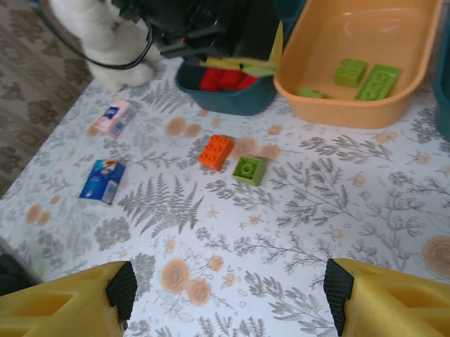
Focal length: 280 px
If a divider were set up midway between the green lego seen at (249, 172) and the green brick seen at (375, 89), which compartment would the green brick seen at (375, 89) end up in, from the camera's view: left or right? right
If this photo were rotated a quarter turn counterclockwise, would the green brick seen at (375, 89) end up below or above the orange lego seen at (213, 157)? above
